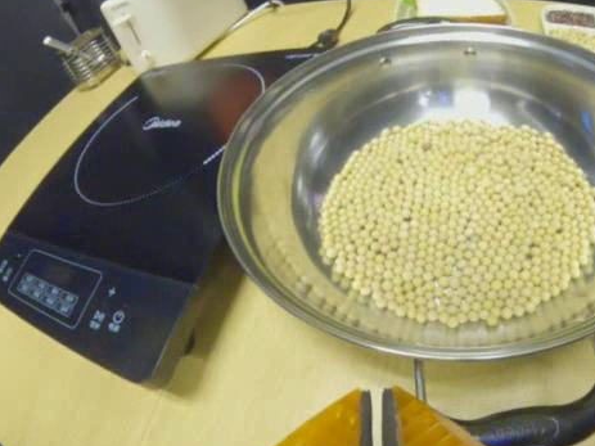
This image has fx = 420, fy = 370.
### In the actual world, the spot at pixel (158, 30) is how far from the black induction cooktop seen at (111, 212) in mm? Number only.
354

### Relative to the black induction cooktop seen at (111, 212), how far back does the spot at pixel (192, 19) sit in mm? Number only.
222

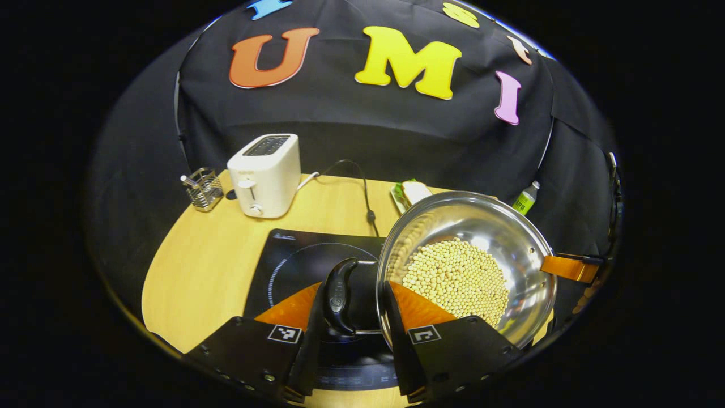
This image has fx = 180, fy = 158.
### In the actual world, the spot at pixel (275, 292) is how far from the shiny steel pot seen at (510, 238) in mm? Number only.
374

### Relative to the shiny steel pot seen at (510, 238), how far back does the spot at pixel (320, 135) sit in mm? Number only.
329

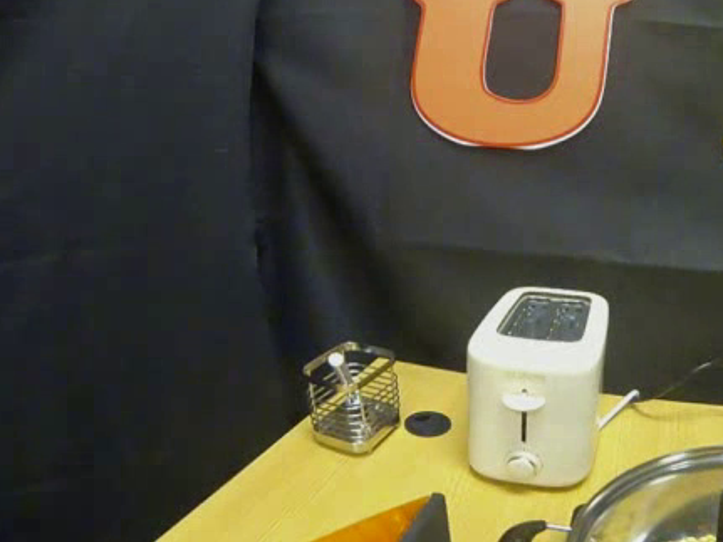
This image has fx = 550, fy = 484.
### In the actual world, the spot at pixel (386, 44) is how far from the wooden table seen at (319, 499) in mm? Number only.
668

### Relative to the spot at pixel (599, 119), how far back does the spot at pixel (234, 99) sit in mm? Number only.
155

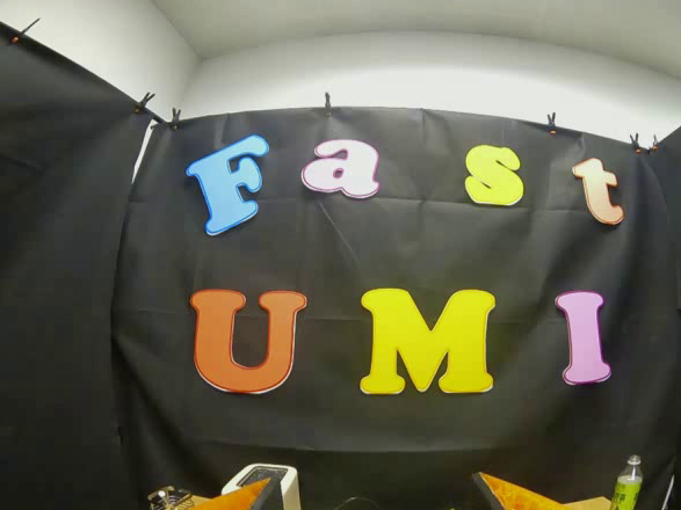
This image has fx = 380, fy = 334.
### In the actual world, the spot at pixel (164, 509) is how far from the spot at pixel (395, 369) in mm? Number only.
653

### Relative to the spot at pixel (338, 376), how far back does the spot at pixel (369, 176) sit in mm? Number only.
203

